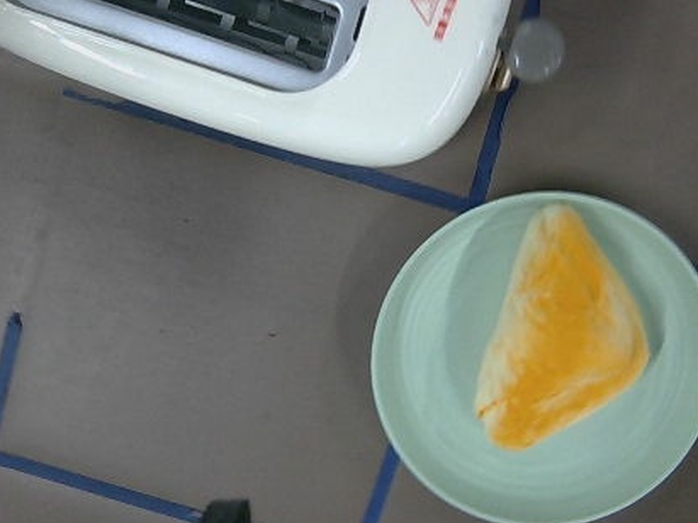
**What depth would a depth sensor at the camera report for point [264, 479] in centimetres?**
51.0 centimetres or so.

**Pick the nearer of point [111, 61] and point [627, 401].**
The nearer one is point [111, 61].

**Looking at this photo, what's the depth of point [180, 464] in centimetres?**
Its depth is about 51.4 centimetres.

**From the camera's point of view, which is nearer: point [101, 447] or point [651, 11]?**
Point [651, 11] is closest.

**For this image, determine the depth of point [450, 175]. I need it in centimetres.**
Roughly 45.6 centimetres.

